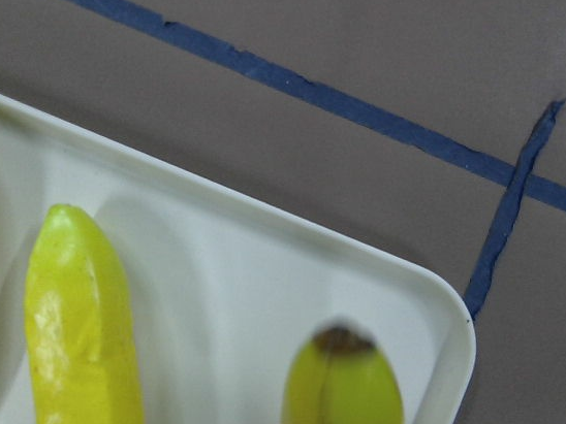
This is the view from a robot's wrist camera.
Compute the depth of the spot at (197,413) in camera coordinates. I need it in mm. Approx. 198 mm
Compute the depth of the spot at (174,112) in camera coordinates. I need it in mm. Approx. 204 mm
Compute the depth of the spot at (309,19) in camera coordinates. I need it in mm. Approx. 206 mm
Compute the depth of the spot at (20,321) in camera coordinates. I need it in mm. Approx. 200 mm
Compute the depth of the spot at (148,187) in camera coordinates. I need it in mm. Approx. 200 mm
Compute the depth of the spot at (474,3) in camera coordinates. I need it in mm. Approx. 207 mm
